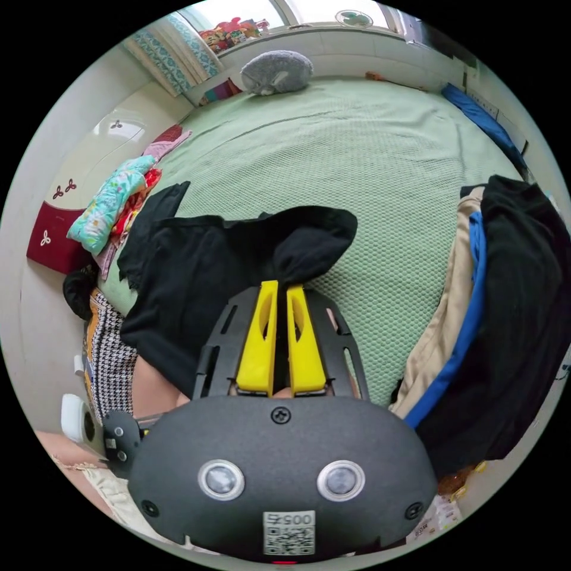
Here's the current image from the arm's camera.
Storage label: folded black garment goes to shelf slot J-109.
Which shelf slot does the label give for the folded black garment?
The label gives shelf slot J-109.
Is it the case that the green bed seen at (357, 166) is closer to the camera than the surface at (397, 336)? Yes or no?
No.
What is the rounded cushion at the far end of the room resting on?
The cushion is resting on the bed.
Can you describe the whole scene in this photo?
A fisheye view shows a gripper holding a piece of black fabric over a bed in a bright room. Folded or piled clothes and fabrics lie along both sides of the bed, and a rounded cushion rests at the far end. Behind it are a window and a patterned curtain.
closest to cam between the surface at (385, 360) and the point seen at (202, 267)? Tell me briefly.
The surface at (385, 360), I think.
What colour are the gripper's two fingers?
The gripper's fingers are yellow.
